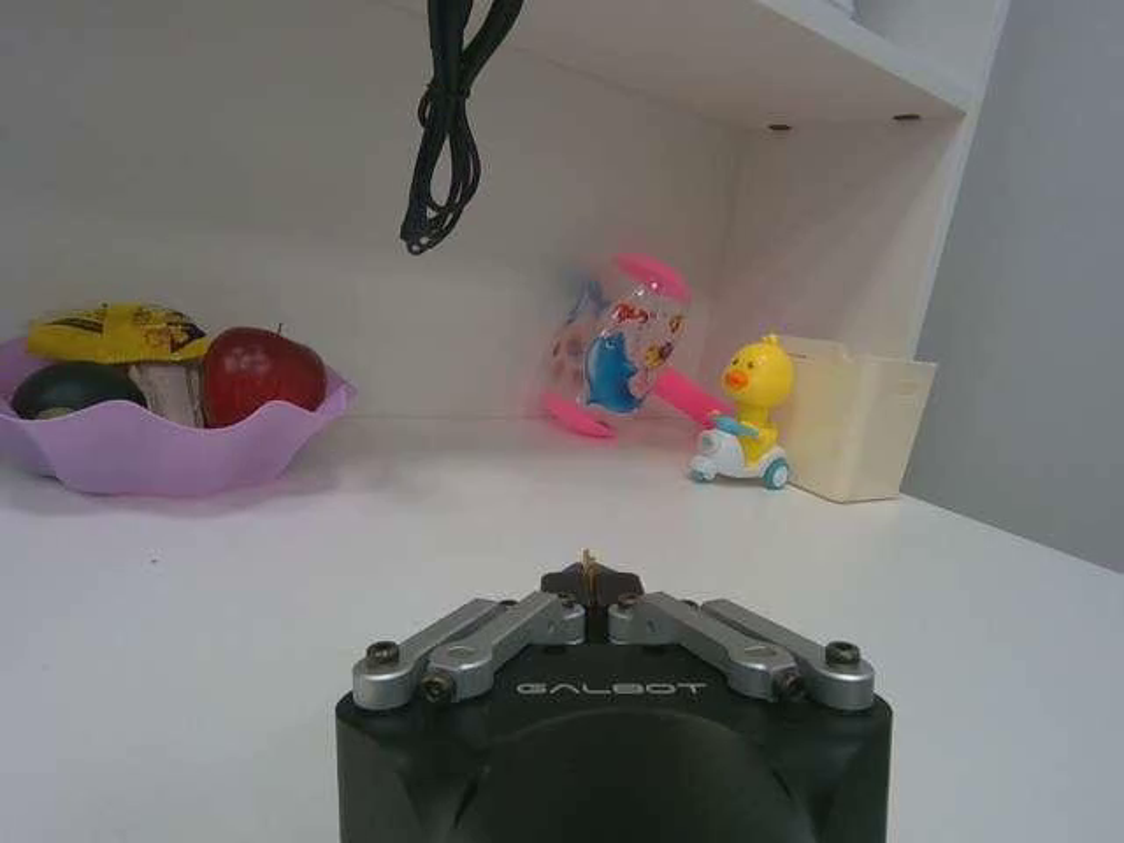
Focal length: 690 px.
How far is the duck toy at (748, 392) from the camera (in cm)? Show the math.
Physical size ≈ 11.1 cm
Opposite edges: (738, 478), (754, 344)
Apparent size = √((754 − 738)² + (478 − 344)²) = 135 px
Distance from the camera = focal length × physical size / apparent size = 690 × 11.1 / 135 = 56.7 cm
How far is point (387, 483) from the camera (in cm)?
45.3
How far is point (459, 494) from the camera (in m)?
0.457
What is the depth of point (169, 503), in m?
0.366
